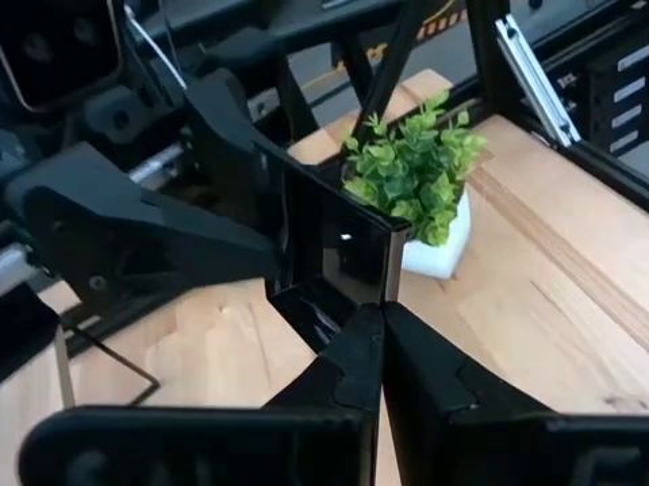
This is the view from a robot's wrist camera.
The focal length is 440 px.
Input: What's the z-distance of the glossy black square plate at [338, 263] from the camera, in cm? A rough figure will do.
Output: 12 centimetres
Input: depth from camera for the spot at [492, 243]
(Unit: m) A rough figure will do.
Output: 0.42 metres
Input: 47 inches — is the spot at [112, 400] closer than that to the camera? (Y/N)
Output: Y
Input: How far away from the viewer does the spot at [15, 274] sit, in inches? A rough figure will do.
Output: 6 inches
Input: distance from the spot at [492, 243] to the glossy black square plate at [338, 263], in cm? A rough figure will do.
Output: 34 centimetres
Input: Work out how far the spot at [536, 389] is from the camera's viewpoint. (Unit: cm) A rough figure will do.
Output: 32 centimetres
